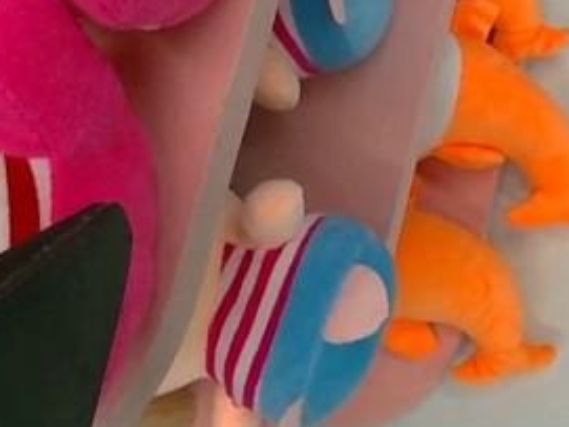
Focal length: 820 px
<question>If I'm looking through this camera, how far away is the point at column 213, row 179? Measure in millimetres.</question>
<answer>about 250 mm</answer>
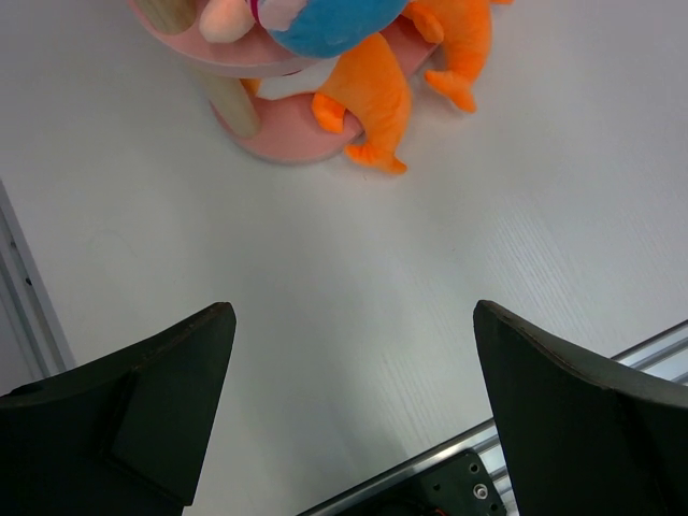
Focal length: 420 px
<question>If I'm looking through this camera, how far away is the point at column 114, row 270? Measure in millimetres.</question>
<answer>about 435 mm</answer>
